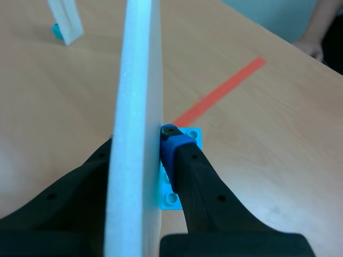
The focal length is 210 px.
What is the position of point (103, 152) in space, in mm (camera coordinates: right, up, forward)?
(-34, -12, 99)

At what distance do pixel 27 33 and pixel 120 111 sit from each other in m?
0.45

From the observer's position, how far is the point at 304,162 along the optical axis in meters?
0.32

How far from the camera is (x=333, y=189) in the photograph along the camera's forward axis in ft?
0.98

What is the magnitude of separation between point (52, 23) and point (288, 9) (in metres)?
0.84

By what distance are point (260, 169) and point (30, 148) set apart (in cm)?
32.1

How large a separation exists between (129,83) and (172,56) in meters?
0.35

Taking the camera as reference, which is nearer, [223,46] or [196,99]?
[196,99]

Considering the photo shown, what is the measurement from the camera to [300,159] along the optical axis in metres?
0.32

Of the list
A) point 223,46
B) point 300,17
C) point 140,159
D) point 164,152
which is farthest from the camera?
point 300,17

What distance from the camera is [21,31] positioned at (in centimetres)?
39.4

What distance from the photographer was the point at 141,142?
6.6 cm

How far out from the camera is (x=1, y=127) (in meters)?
0.29

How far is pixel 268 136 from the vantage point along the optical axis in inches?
13.11

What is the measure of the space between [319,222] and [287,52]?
342mm

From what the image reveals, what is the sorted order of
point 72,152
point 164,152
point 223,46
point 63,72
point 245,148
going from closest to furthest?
1. point 164,152
2. point 72,152
3. point 245,148
4. point 63,72
5. point 223,46

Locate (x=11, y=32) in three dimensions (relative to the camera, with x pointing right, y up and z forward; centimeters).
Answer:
(-30.7, 17.9, 39.0)

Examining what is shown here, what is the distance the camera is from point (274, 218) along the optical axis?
0.27 m

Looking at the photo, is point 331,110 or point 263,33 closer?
point 331,110

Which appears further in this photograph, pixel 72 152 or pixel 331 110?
pixel 331 110

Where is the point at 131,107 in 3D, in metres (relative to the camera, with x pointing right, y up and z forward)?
(-0.014, 0.007, 0.068)

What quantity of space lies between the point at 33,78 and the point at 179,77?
243 mm

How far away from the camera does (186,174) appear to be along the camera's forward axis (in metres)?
0.09
